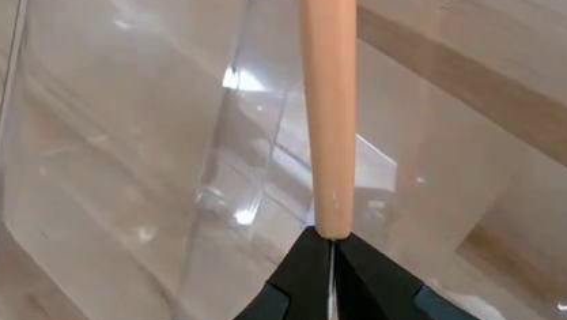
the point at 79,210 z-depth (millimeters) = 215
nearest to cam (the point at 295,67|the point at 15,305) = point at 295,67
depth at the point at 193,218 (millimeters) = 189
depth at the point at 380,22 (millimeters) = 156
